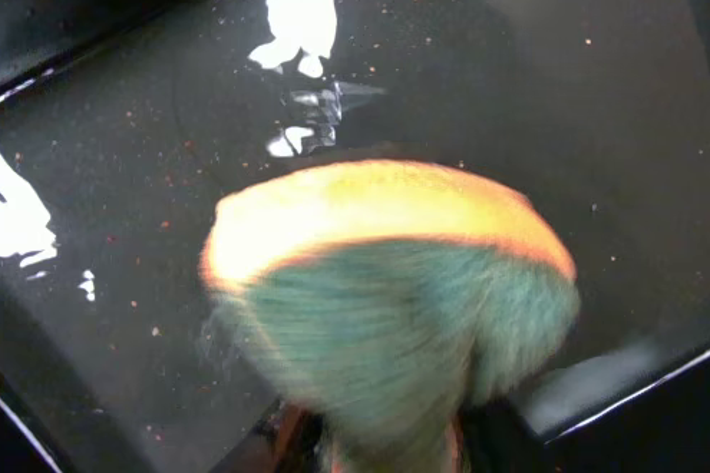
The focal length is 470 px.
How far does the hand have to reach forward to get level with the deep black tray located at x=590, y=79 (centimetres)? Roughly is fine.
7 cm
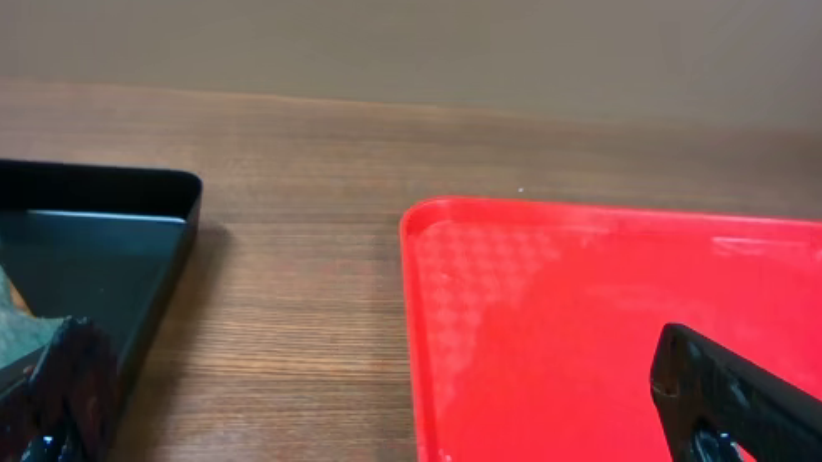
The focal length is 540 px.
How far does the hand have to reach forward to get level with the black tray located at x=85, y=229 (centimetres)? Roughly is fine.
24 cm
